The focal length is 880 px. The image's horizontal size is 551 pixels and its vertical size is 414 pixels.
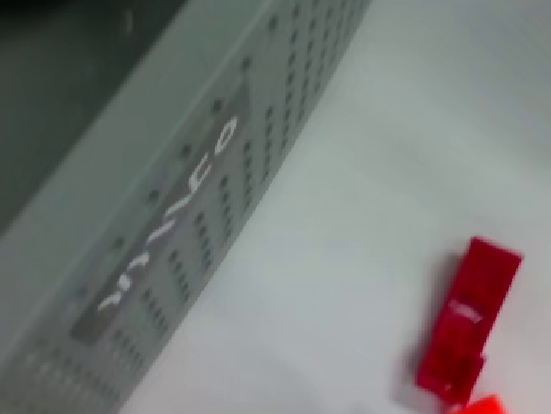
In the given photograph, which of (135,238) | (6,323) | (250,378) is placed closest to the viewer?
(6,323)

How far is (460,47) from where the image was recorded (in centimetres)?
31.1

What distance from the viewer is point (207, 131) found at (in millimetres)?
157

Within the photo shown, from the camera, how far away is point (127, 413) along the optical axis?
26.4 cm

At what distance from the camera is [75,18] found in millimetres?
307

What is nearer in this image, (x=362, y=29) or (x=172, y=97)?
(x=172, y=97)

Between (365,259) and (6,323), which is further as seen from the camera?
(365,259)

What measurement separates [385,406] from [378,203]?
0.212 ft

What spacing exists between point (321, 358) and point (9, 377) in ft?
0.50

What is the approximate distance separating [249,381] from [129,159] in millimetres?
155

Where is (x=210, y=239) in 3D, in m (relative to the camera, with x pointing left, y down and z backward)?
(0.016, 0.008, -0.218)

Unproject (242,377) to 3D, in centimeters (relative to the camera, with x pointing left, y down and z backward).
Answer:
(1.0, 5.1, -26.9)

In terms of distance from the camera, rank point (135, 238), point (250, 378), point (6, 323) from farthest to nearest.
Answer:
point (250, 378)
point (135, 238)
point (6, 323)

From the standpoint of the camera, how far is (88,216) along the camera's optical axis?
0.406 ft

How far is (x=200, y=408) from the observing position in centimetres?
26.6

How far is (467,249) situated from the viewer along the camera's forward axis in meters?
0.28

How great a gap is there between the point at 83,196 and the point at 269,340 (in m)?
0.16

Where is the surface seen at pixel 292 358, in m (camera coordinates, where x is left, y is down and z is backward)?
(-0.005, 0.046, -0.272)

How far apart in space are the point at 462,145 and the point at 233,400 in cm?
11.4

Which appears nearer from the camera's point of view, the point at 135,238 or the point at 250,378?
the point at 135,238

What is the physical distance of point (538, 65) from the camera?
0.31 m

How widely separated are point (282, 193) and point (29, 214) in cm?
17.0

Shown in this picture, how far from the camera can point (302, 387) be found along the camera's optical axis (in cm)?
26.9
